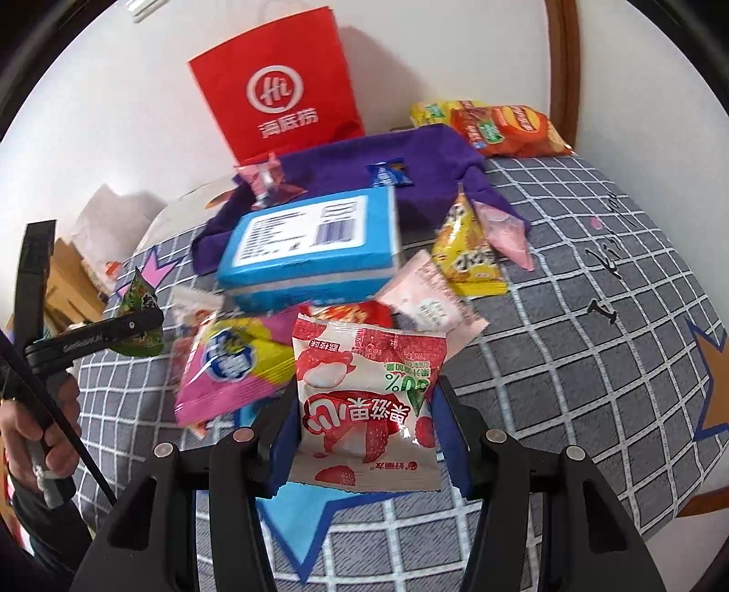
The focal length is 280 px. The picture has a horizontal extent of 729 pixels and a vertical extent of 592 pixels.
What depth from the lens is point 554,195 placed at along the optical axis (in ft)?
0.903

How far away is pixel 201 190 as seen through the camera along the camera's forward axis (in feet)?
1.635

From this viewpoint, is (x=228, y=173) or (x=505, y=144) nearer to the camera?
(x=505, y=144)

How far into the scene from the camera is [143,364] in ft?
0.802

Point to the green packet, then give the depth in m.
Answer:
[138,296], 0.177 m

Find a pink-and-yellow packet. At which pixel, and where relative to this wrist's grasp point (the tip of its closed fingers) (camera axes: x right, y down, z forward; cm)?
(232, 369), offset (-8.7, 0.1, 2.9)

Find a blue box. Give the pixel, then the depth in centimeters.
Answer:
(310, 241), 20.7 centimeters

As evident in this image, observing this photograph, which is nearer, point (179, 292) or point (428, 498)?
point (428, 498)

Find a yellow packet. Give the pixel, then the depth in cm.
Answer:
(469, 254), 20.5 cm

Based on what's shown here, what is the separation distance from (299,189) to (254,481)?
37.7 centimetres

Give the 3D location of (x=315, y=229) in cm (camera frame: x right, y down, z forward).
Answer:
(-4.3, -6.3, 21.3)

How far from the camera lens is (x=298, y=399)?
99mm

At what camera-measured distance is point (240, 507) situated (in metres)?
0.048

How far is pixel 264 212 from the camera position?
0.820ft

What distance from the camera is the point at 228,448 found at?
67 millimetres

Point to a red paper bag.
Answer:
(278,91)

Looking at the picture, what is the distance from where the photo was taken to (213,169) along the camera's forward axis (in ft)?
1.636

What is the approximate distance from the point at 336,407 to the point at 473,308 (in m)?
0.149

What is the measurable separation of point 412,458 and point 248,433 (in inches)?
2.44

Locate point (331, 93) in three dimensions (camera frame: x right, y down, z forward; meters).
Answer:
(-0.059, -0.328, 0.328)

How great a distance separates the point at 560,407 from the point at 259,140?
0.522 meters

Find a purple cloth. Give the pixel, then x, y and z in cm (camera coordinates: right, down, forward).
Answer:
(346,168), at (-3.6, -21.2, 38.0)

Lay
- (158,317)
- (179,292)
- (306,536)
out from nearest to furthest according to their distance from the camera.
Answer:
(306,536) < (179,292) < (158,317)
